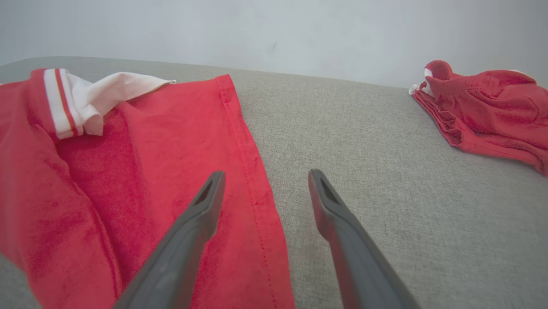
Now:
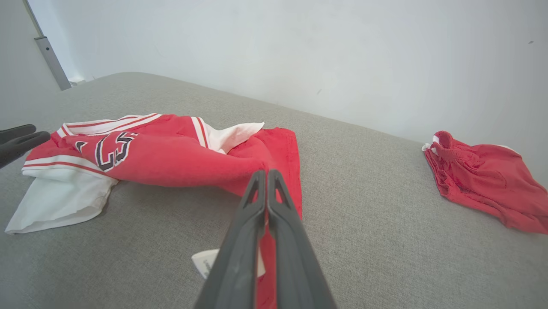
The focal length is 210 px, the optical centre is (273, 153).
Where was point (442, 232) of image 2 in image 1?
[469, 201]
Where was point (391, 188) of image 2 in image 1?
[382, 146]
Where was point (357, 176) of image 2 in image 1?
[331, 137]
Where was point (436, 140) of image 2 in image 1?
[428, 74]
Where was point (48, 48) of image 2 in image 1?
out of view
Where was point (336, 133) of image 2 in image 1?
[297, 87]
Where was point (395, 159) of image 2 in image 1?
[379, 108]
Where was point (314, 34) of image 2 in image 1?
out of view
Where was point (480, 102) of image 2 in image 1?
[466, 30]
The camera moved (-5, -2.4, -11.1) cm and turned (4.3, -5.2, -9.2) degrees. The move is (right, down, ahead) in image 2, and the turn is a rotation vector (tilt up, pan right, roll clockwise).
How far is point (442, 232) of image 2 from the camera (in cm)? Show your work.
Same point in image 1: (469, 201)
Lens distortion: too large to triangulate
Depth ≈ 25.2 cm
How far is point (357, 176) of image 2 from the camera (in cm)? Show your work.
Same point in image 1: (331, 137)
Lens distortion: small
Corrected for the turn = (331, 137) rotated by (-4.3, 5.2, 9.2) degrees = (353, 164)
Shift in y = 164 - 176 = -12 px
Pixels from centre = 164 - 153 = 11 px
Depth = (focal length · move down - pixels from centre · move ahead) / shift = (210 · (-2.4) - 11 · (-11.1)) / (-12) = (-504 - (-122.1)) / (-12) = -381.9 / (-12) = 31.8 cm
